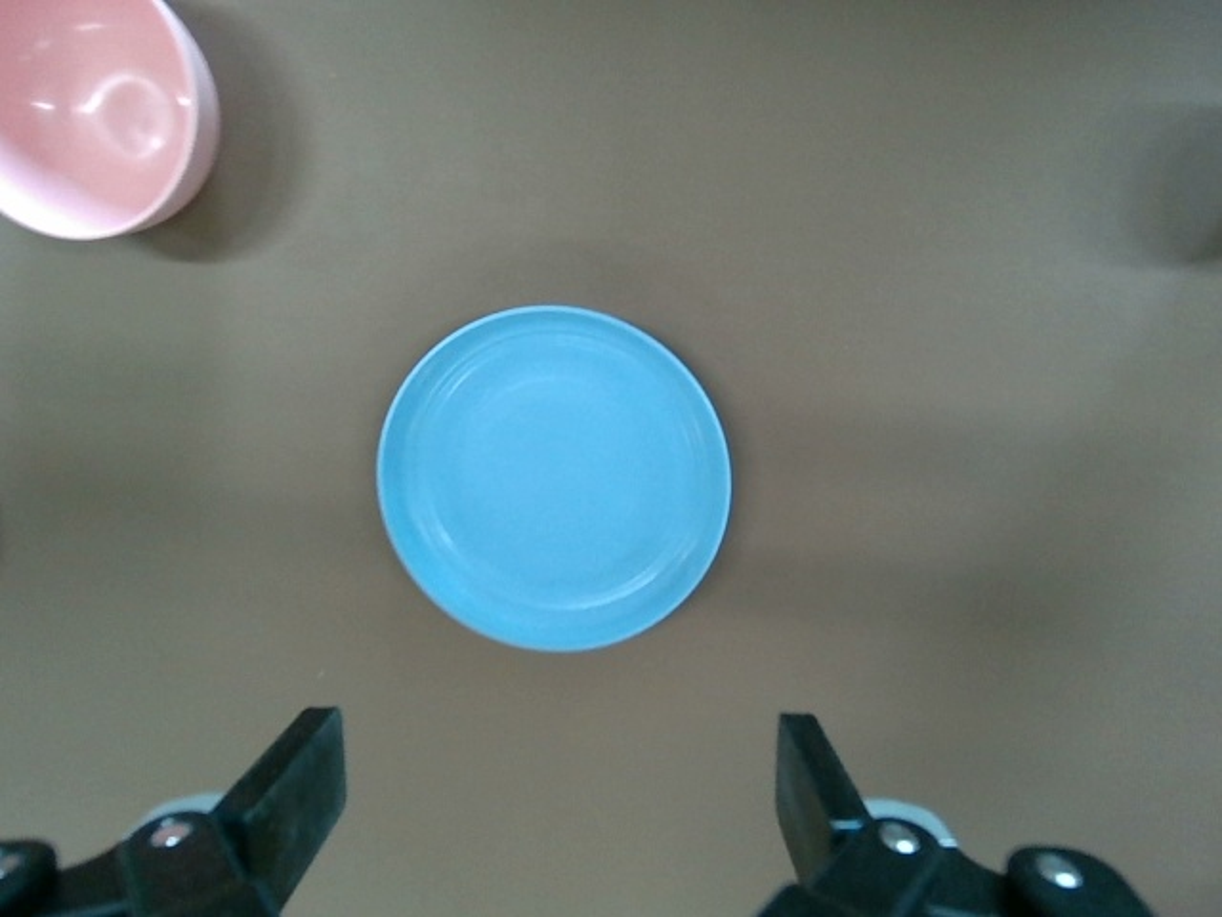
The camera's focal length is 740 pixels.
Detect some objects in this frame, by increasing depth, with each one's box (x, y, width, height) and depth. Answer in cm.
pink bowl: [0, 0, 220, 239], 39.8 cm
blue plate: [378, 306, 353, 345], 43.5 cm

